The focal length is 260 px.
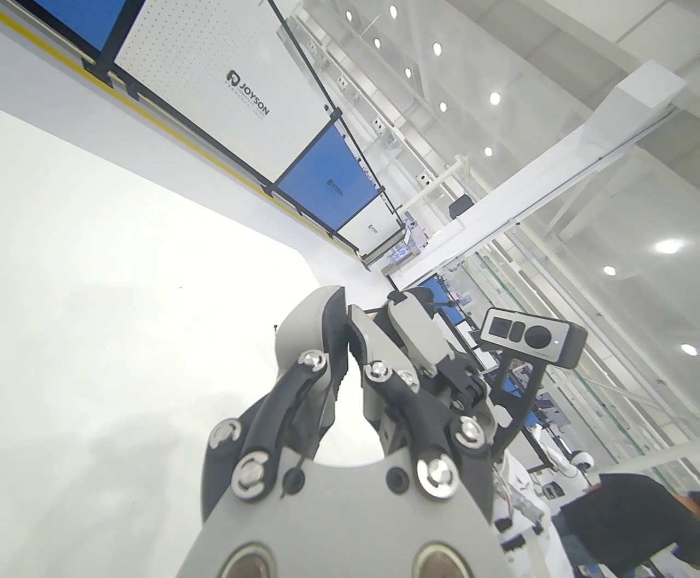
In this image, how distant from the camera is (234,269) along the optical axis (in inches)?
17.71

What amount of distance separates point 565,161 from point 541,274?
8.017 feet

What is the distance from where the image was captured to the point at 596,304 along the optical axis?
3.974 m

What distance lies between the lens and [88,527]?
155 millimetres

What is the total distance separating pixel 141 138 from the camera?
1.383 m

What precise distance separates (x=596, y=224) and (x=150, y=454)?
5.047 m

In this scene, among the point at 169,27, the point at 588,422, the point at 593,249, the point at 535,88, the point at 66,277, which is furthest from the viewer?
the point at 588,422

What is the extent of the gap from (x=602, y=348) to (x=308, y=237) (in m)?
5.170

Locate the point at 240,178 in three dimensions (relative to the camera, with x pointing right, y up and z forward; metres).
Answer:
(-0.897, 1.088, 2.104)

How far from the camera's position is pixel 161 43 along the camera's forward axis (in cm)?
133.9

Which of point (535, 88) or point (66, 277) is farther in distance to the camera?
point (535, 88)

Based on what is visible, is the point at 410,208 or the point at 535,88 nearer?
the point at 535,88

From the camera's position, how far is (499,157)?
13.769 feet

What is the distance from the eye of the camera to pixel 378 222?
3.557 meters

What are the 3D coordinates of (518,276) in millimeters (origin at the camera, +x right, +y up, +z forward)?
(3347, 569, 4757)

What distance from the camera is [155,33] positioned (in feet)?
4.239

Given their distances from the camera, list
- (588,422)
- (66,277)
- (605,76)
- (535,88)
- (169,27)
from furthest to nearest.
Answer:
(588,422) > (535,88) > (605,76) > (169,27) > (66,277)

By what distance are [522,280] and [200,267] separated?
5.683 metres

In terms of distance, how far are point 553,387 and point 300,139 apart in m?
5.590

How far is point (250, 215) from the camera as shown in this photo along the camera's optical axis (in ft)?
6.255

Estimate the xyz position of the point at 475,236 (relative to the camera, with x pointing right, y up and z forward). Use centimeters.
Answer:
(171.9, 91.4, 325.7)

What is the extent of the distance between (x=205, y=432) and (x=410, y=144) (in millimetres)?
6170

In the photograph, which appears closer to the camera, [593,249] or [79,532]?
[79,532]
